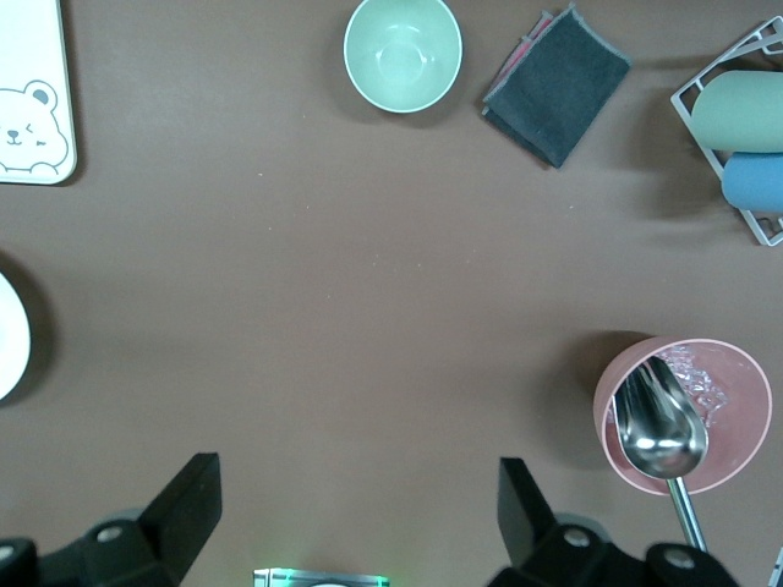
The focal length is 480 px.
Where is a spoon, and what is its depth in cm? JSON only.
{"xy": [662, 431], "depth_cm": 56.3}
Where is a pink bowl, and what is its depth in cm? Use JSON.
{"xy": [738, 431], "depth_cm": 58.2}
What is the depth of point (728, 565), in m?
0.70
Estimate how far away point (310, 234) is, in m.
0.57
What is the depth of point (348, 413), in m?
0.62
